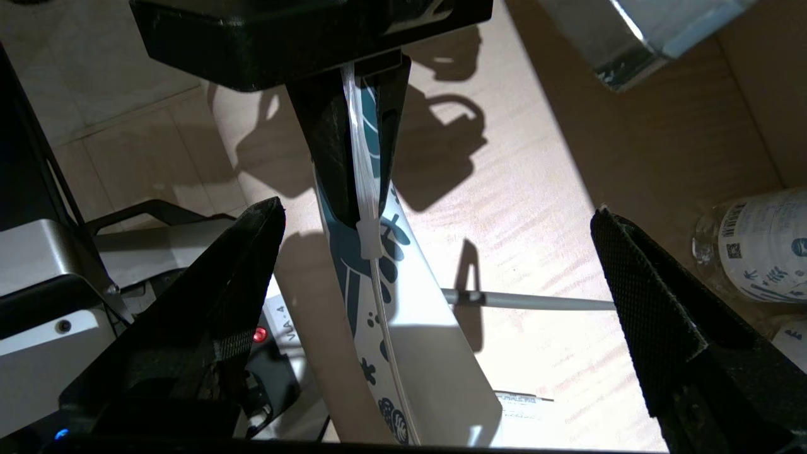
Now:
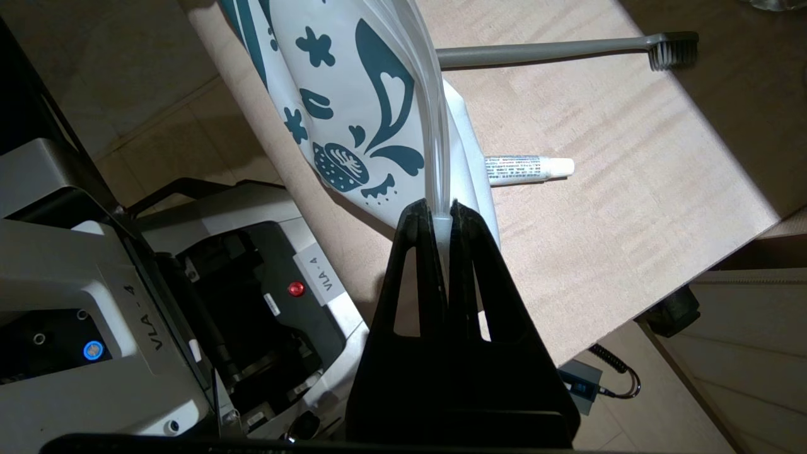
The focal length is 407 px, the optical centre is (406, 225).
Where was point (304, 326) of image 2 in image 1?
[260, 371]
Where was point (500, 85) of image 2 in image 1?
[513, 324]
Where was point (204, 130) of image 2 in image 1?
[181, 137]
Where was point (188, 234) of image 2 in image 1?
[154, 263]
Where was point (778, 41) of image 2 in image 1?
hidden
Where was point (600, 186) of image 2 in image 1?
[577, 424]
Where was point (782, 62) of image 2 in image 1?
hidden
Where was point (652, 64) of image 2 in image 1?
hidden
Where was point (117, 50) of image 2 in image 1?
[98, 32]
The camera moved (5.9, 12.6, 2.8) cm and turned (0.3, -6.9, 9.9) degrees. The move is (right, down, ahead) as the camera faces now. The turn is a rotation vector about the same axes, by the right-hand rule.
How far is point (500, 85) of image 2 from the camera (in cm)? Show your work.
In image 1: (513, 324)
Lens distortion: small
With the camera's turn undone = (513, 324) rotated by (-0.3, 6.9, -9.9) degrees = (584, 305)
Parallax in y = 305 − 85 = 220 px
Pixels from centre = 305 − 225 = 80 px
Depth = (focal length × move down − pixels from centre × move ahead) / parallax = (407 × 12.6 − 80 × 2.8) / 220 = (5128.2 − 224) / 220 = 4904.2 / 220 = 22.3 cm
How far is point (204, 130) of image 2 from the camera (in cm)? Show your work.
In image 1: (181, 137)
Lens distortion: small
With the camera's turn undone = (181, 137) rotated by (-0.3, 6.9, -9.9) degrees = (231, 178)
Parallax in y = 178 − 130 = 48 px
Pixels from centre = 178 − 225 = -47 px
Depth = (focal length × move down − pixels from centre × move ahead) / parallax = (407 × 12.6 − (-47) × 2.8) / 48 = (5128.2 − (-131.6)) / 48 = 5259.8 / 48 = 109.6 cm
